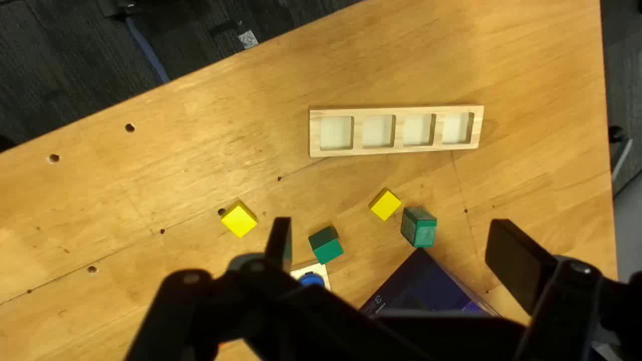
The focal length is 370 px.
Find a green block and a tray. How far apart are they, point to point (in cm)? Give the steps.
Green block: pixel (419, 228), depth: about 44.4 cm
Tray: pixel (315, 133), depth: about 40.7 cm
Offset in the image plane: about 16.7 cm
Depth offset = 44.4 - 40.7 = 3.7 cm
Distance = sqrt(offset in the image plane^2 + depth offset^2) = sqrt(16.7^2 + 3.7^2) = 17.1 cm
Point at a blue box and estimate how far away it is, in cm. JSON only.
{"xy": [426, 286], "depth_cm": 44.8}
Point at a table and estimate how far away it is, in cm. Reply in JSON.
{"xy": [526, 170], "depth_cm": 49.8}
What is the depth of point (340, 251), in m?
0.445
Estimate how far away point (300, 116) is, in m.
0.410
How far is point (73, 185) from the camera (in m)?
0.383
